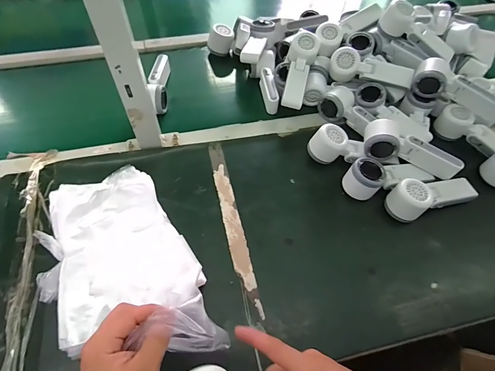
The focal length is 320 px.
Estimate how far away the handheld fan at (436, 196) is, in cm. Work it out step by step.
Edge pixels: (385, 209), (467, 180)
True span ≈ 14.8 cm
Span in the image = √((467 - 385)² + (209 - 180)²) = 87 px
Distance = focal length · true span / span in the image = 320 · 14.8 / 87 = 54.4 cm
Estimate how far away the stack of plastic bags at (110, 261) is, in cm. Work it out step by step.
Edge pixels: (125, 165), (173, 306)
True span ≈ 21.2 cm
Span in the image = √((173 - 125)² + (306 - 165)²) = 149 px
Distance = focal length · true span / span in the image = 320 · 21.2 / 149 = 45.5 cm
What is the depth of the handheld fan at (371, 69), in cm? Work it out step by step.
Edge pixels: (329, 63), (414, 71)
True span ≈ 17.3 cm
Span in the image = √((414 - 329)² + (71 - 63)²) = 85 px
Distance = focal length · true span / span in the image = 320 · 17.3 / 85 = 65.1 cm
